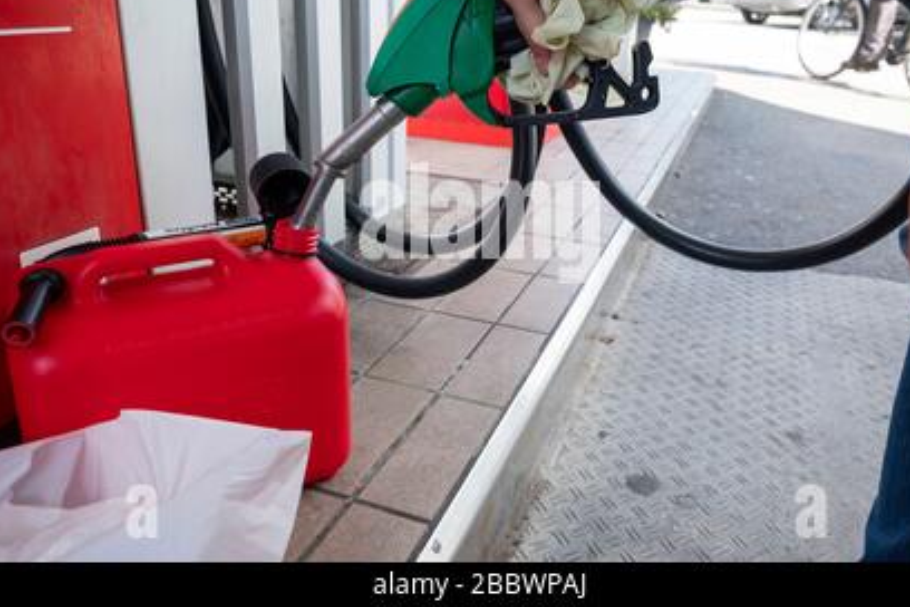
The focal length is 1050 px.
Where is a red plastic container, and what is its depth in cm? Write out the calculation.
Location: (190, 342)
Opposite edges: (12, 347), (346, 351)
Size in the image = sqrt((346 - 12)^2 + (351 - 347)^2) = 334 px
True size ≈ 28.1 cm
Depth = focal length * true size / size in the image = 1050 * 28.1 / 334 = 88.3 cm
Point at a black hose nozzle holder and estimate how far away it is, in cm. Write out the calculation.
Location: (603, 97)
Opposite edges: (507, 126), (654, 76)
Size in the image = sqrt((654 - 507)^2 + (126 - 76)^2) = 155 px
True size ≈ 12.3 cm
Depth = focal length * true size / size in the image = 1050 * 12.3 / 155 = 83.3 cm
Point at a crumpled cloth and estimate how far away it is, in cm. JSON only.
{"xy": [592, 3], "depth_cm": 77.2}
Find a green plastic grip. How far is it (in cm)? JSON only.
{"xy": [440, 45], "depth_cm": 84.4}
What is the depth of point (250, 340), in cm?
88.9
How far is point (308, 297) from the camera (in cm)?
91.1
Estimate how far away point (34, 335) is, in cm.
81.8
